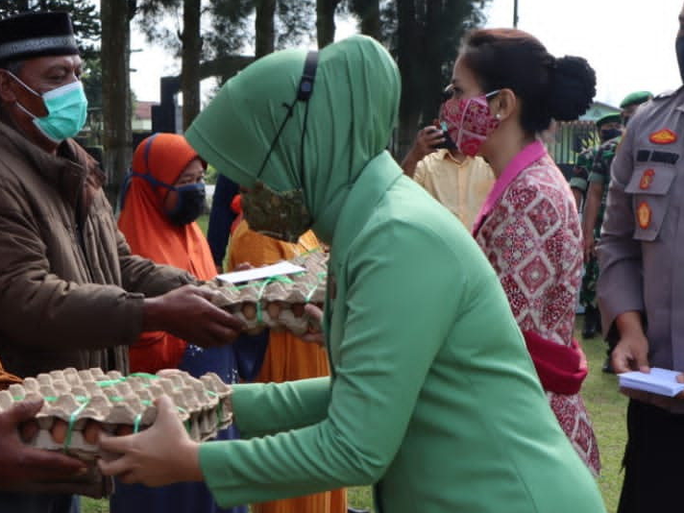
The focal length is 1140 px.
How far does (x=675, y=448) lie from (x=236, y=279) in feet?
4.61

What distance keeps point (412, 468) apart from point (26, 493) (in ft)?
5.06

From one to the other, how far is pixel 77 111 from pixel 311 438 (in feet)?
5.93

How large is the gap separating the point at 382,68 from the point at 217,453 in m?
0.74

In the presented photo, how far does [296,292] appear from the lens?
3.24 meters

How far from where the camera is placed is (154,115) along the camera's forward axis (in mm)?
12749

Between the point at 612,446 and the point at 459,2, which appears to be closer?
the point at 612,446

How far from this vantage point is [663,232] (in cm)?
348

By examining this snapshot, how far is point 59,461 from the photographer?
2.19 meters

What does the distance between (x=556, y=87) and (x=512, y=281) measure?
2.13 feet

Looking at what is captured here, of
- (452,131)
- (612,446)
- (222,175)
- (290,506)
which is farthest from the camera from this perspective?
(612,446)

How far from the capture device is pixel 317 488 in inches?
75.4

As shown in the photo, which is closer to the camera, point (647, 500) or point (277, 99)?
point (277, 99)

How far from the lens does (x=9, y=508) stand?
3.10 meters

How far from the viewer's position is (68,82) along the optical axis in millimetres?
3337

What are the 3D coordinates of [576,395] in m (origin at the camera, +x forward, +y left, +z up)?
(3.54, -0.72, -0.43)

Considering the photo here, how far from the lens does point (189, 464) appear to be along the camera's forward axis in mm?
1976

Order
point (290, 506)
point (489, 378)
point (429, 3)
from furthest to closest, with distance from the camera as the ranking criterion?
point (429, 3)
point (290, 506)
point (489, 378)

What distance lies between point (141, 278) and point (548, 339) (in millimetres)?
1374

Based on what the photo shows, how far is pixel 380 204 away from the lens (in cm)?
196

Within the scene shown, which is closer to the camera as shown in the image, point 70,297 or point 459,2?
point 70,297

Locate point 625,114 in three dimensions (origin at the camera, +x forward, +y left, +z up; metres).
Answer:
(11.25, -2.72, 1.36)

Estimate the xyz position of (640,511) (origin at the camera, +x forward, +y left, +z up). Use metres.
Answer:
(3.51, -0.90, -0.78)
